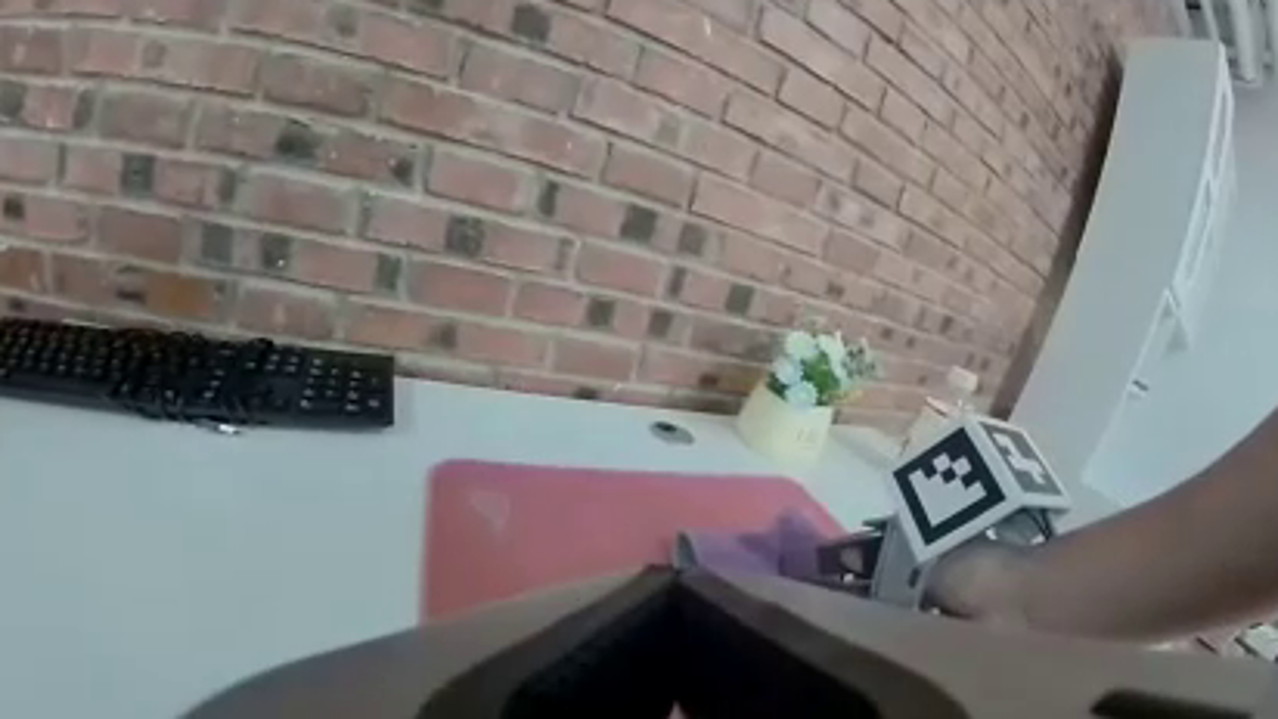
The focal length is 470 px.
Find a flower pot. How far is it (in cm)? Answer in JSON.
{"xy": [786, 432], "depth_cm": 58.8}
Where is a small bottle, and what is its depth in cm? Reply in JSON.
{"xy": [944, 404], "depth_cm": 60.9}
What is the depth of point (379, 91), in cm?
38.4
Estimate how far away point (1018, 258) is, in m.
0.970
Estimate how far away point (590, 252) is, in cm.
54.3
